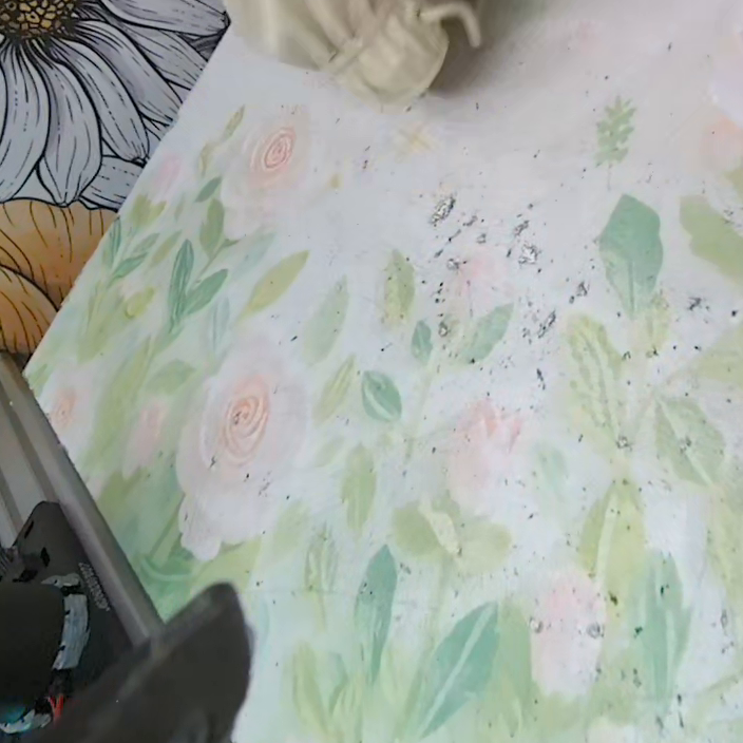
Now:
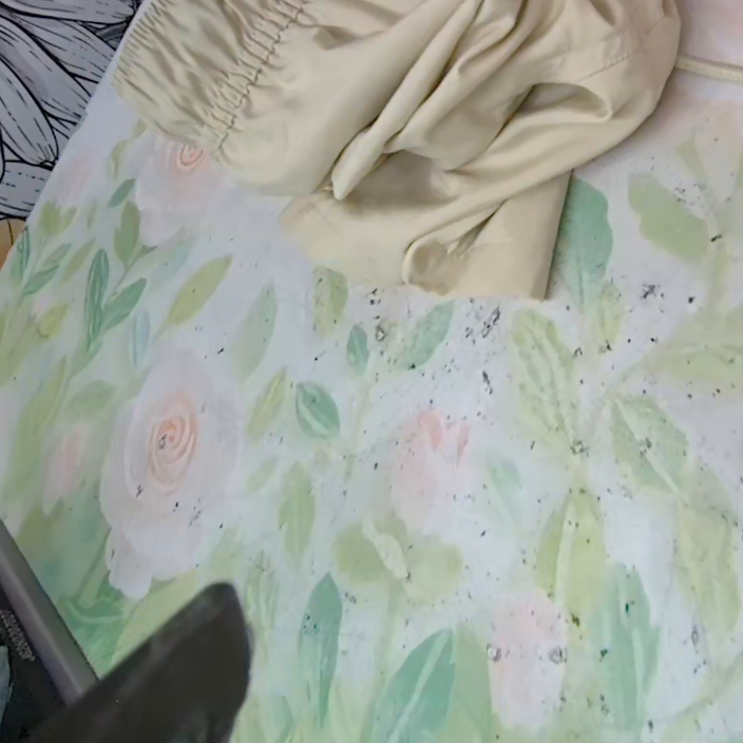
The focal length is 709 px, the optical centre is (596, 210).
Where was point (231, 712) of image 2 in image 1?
on the gripper
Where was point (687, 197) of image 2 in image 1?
[734, 219]
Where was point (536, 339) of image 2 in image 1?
[588, 341]
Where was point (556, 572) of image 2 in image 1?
[597, 555]
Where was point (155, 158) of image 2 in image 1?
[241, 160]
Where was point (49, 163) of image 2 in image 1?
[140, 159]
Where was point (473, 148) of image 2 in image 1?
moved
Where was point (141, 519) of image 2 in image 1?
[214, 488]
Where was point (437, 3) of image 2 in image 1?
moved
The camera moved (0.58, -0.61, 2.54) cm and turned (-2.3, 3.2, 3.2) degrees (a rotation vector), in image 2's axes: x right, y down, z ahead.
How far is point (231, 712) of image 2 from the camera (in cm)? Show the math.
In image 1: it moves with the camera, so can't triangulate
Estimated depth ≈ 8.8 cm
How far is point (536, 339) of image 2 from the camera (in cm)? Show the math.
In image 1: (588, 341)
Lens distortion: small, but non-square pixels can throw off triangulation
Estimated depth ≈ 27.6 cm
